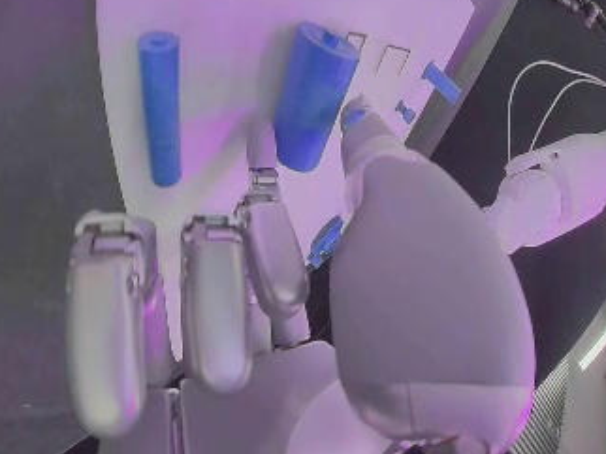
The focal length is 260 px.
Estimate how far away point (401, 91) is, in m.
0.242
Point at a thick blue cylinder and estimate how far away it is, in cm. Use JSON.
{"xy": [313, 93], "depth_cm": 11.4}
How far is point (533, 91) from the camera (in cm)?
50.8
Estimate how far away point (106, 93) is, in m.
0.070
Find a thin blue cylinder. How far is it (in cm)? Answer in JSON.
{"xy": [159, 106], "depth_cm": 7.5}
